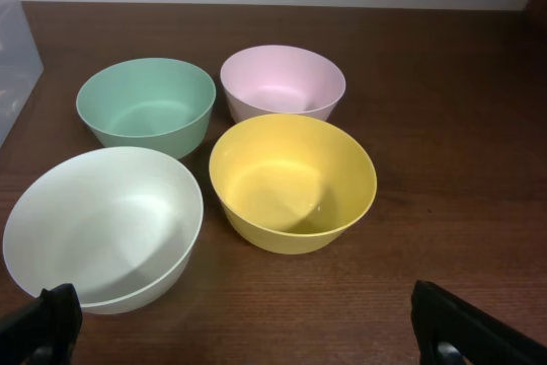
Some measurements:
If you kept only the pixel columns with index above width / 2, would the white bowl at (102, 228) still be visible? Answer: no
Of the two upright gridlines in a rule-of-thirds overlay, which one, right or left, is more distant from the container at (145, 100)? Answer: right
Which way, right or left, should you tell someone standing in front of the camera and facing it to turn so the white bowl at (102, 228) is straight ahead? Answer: right
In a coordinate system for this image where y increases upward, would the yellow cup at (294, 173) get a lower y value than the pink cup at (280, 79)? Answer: yes
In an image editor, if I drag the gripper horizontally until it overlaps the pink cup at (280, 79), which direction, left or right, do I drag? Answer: right
